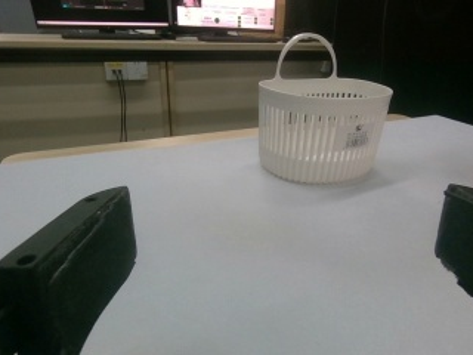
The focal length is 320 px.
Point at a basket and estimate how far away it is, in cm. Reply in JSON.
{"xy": [322, 114], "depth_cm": 32.4}
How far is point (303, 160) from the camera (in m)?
0.352
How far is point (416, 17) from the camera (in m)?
1.127
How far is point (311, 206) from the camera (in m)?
0.324
